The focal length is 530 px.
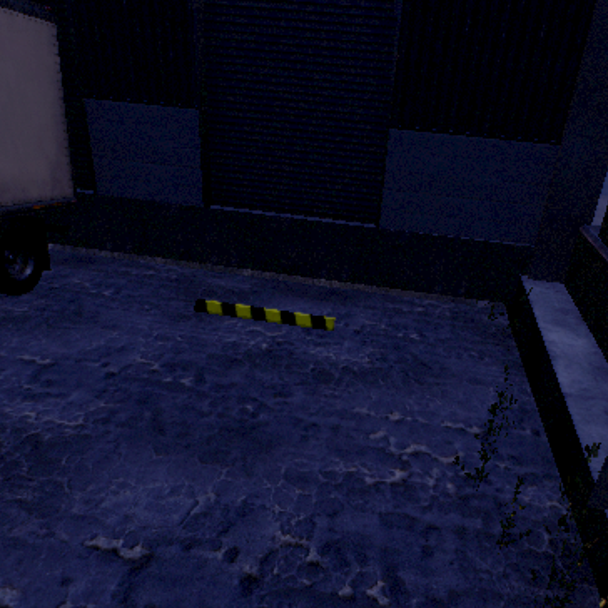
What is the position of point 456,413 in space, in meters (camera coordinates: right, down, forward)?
(1.73, 1.24, 5.79)

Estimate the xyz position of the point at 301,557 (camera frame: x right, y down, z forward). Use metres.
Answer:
(-0.02, 1.83, 3.67)

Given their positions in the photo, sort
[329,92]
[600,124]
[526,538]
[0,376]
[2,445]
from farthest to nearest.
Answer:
[329,92]
[600,124]
[0,376]
[2,445]
[526,538]

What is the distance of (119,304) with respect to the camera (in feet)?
28.1

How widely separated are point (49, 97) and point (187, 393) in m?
5.67

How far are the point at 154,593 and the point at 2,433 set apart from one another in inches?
101

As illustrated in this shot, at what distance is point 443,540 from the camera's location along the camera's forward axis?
3.86 meters

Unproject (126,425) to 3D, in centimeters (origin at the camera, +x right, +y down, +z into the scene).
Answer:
(-172, 121, 526)

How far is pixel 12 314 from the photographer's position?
7891 mm

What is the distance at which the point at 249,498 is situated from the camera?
14.0 feet

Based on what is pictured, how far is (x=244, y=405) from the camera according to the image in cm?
575

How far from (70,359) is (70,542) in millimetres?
3211

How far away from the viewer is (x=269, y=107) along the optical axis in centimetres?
895

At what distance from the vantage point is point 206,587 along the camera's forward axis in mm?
3392

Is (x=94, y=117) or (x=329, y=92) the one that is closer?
(x=329, y=92)

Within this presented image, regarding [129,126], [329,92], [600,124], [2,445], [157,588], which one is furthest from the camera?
[129,126]

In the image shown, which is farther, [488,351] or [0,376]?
[488,351]

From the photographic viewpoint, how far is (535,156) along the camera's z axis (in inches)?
315

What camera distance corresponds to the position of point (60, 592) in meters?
3.33

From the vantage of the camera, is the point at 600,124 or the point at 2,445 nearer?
the point at 2,445

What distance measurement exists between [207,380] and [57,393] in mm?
1556

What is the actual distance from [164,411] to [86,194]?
232 inches

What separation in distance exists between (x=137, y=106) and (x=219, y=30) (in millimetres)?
1748
